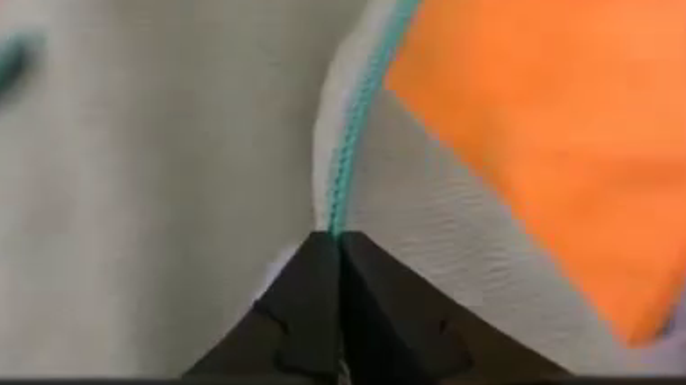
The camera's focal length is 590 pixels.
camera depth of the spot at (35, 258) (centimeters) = 19.6
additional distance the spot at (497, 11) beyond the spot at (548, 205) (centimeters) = 3.4
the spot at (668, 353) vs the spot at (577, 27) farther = spot at (577, 27)
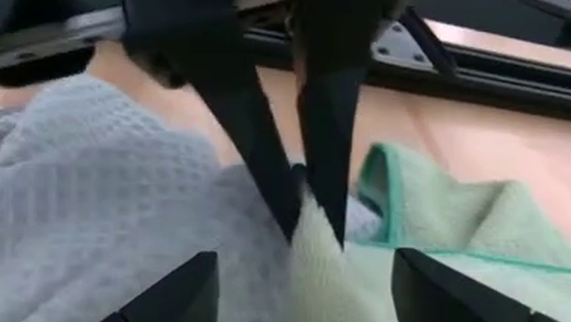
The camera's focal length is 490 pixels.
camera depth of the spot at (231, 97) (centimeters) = 12.9
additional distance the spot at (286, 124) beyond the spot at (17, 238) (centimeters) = 16.0
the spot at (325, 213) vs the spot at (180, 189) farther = spot at (180, 189)
